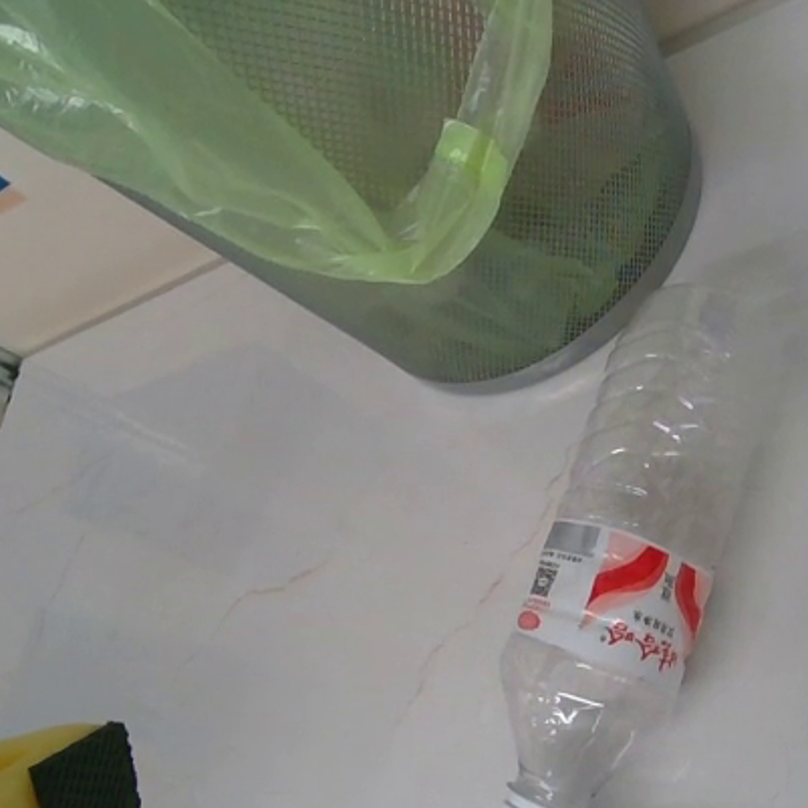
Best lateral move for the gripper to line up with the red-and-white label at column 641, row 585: right.
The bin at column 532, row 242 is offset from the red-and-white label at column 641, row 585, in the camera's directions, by 3.6 cm to the left, 13.8 cm up and 5.7 cm forward.
